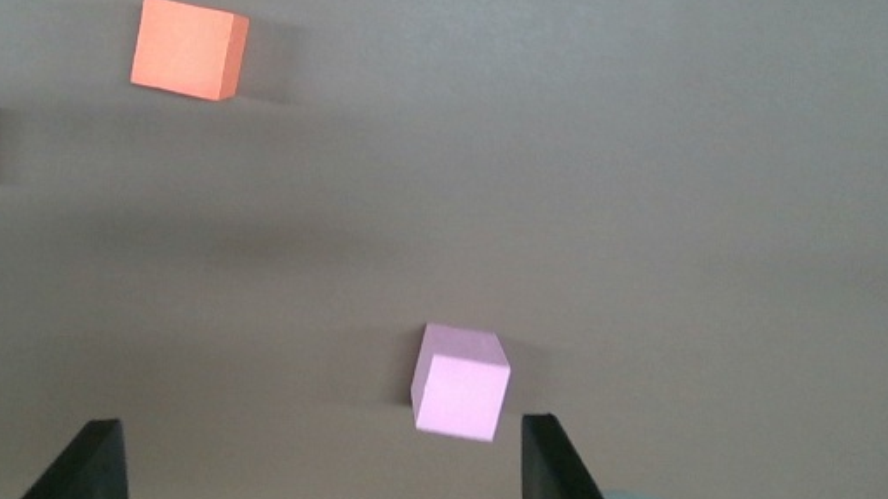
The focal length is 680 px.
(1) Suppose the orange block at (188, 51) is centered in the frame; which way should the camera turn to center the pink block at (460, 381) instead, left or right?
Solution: right
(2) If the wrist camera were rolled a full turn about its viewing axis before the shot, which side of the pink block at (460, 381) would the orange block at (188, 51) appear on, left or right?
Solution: left
